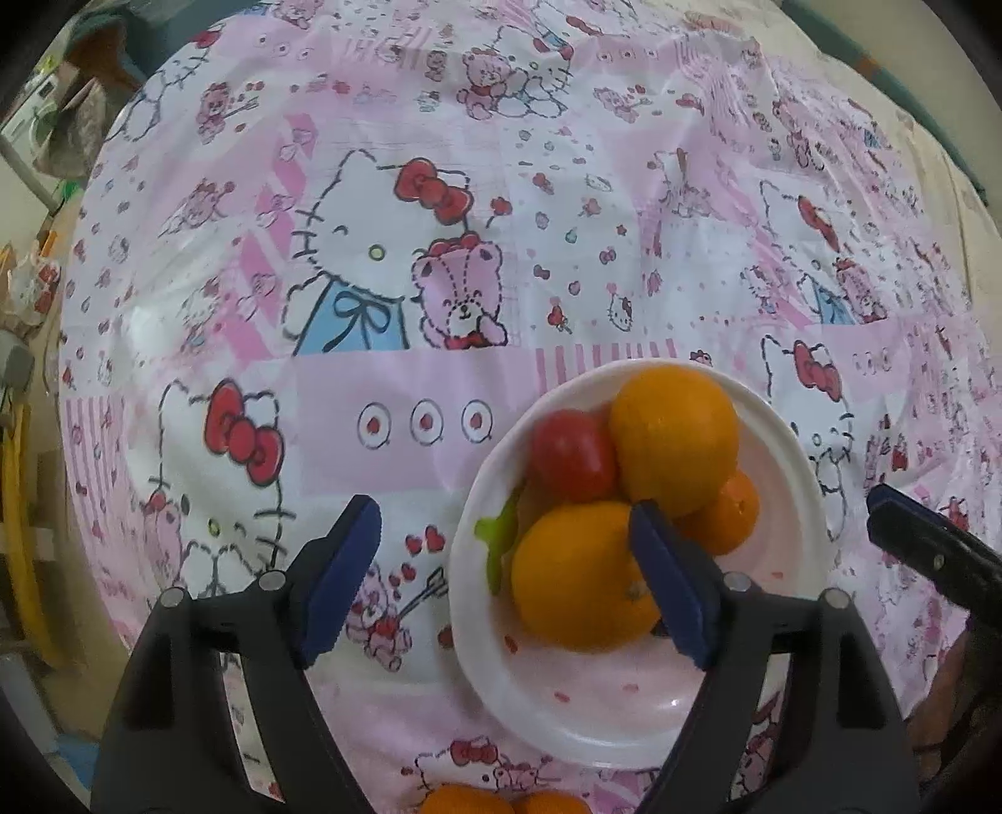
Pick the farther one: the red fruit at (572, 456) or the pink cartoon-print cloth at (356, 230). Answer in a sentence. The farther one is the pink cartoon-print cloth.
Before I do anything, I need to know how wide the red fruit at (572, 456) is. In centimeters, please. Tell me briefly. Approximately 3.2 centimetres.
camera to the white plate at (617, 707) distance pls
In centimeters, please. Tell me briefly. 13.5 centimetres or so.
